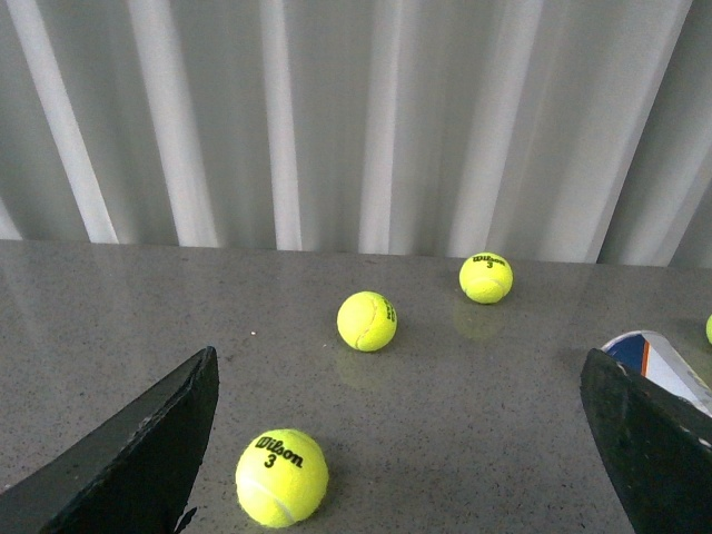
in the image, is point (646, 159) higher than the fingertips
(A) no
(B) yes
B
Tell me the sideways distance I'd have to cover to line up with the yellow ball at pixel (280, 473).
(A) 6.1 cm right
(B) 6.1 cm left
B
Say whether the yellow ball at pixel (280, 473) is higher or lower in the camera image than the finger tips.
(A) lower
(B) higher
A
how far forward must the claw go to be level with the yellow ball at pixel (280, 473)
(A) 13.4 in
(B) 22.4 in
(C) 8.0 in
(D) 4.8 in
D
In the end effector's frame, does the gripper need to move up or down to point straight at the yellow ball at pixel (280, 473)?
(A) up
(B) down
B
